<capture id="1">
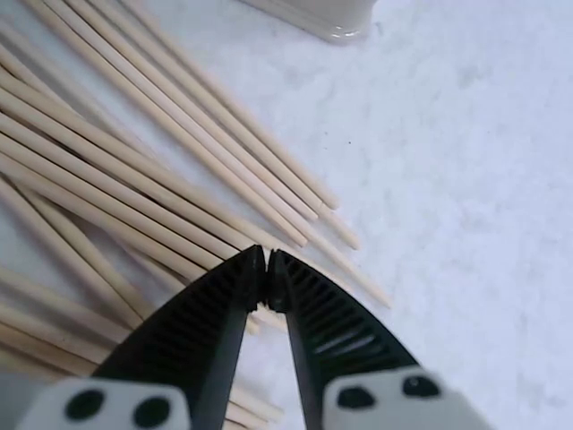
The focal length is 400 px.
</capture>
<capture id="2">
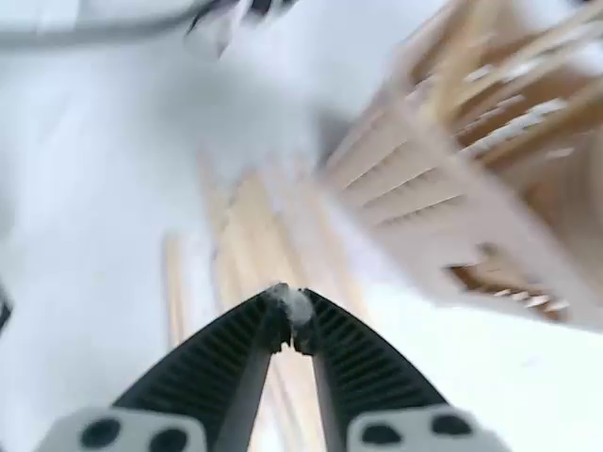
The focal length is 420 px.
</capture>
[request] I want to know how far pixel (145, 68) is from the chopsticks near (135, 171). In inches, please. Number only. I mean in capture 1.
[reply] 1.8
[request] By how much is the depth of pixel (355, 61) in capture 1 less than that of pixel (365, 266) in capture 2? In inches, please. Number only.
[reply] 3.5
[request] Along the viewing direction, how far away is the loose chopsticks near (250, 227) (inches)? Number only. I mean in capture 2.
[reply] 11.2
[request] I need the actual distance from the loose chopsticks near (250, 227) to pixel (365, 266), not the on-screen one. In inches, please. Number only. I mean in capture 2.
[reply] 3.3
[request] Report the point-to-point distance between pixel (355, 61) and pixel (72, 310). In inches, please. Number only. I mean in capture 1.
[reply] 6.6
